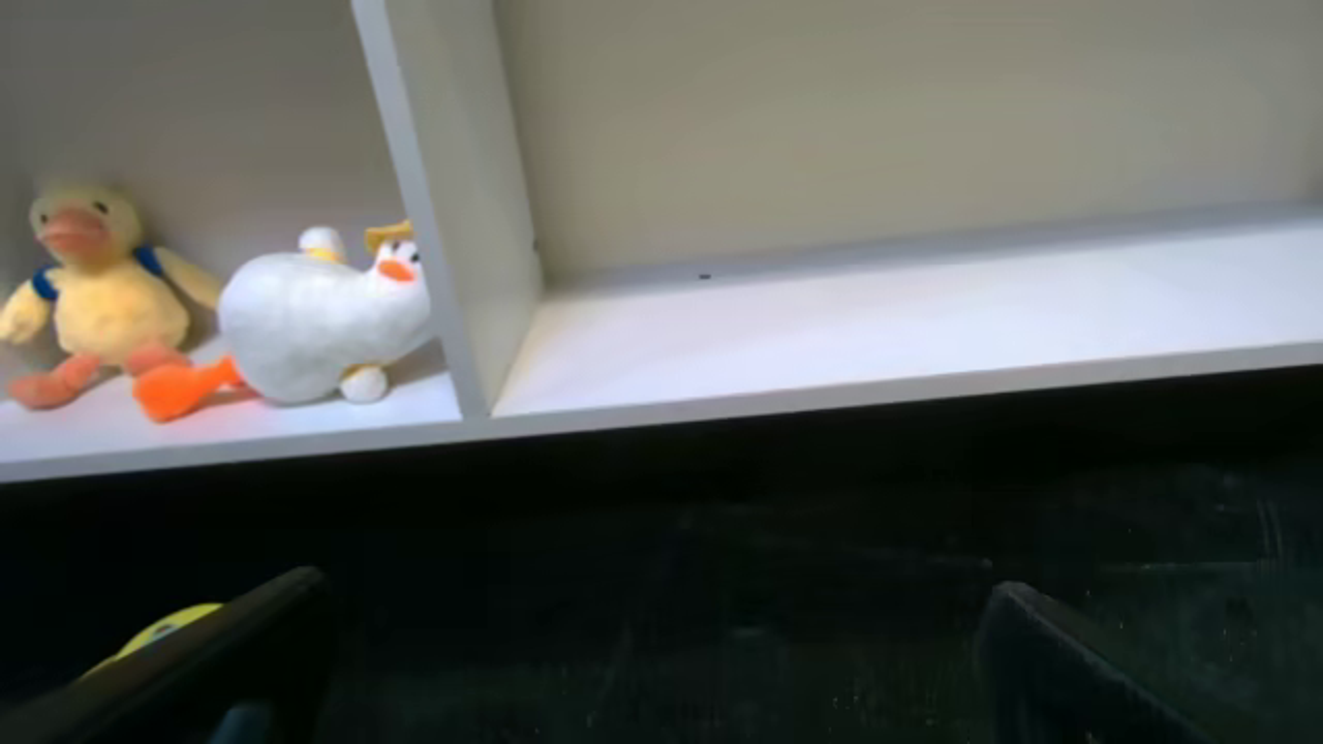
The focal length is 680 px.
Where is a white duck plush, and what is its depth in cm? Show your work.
Location: (311, 321)
Opposite edges: (273, 254), (287, 402)
Size in pixels = sqrt((287 - 273)**2 + (402 - 254)**2) = 149 px
True size ~ 7.5 cm
Distance = focal length * true size / size in pixels = 680 * 7.5 / 149 = 34.2 cm
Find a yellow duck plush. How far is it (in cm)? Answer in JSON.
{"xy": [85, 290], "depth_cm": 39.3}
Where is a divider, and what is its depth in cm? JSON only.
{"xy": [447, 207], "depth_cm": 28.7}
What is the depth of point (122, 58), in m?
0.396
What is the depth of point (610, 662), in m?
0.295
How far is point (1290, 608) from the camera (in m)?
0.278
